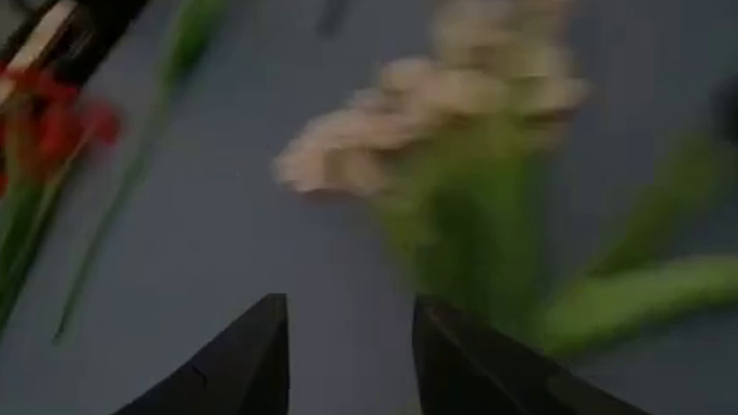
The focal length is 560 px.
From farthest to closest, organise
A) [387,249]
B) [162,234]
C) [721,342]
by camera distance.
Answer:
[162,234], [387,249], [721,342]

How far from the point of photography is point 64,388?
0.309 m

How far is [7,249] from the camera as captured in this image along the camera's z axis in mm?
382

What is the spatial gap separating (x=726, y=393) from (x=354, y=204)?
0.151 m

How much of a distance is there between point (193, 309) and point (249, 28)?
0.611 feet

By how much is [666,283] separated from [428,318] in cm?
11.8

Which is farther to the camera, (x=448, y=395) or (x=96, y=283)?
(x=96, y=283)

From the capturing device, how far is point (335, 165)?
0.254 meters

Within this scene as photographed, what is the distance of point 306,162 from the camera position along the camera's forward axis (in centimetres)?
26.9

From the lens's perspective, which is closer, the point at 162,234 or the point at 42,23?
the point at 162,234

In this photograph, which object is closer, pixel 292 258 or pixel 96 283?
pixel 292 258

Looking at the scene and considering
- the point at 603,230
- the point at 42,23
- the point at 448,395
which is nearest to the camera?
the point at 448,395

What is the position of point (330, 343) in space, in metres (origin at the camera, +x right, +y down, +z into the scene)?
(-0.017, 0.058, 0.236)

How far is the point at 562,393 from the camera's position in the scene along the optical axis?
0.069 meters

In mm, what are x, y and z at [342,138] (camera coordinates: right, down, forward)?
(-13, -30, 245)

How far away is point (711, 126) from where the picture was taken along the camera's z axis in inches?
7.84

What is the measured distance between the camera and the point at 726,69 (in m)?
0.205

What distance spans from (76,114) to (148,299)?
189 millimetres

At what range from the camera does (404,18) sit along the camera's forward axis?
0.952ft

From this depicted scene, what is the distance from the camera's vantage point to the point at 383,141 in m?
0.229

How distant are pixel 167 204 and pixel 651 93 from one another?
254 millimetres

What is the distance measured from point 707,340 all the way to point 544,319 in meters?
0.045

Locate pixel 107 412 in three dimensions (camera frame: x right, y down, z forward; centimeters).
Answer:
(-14.3, 11.2, 28.4)
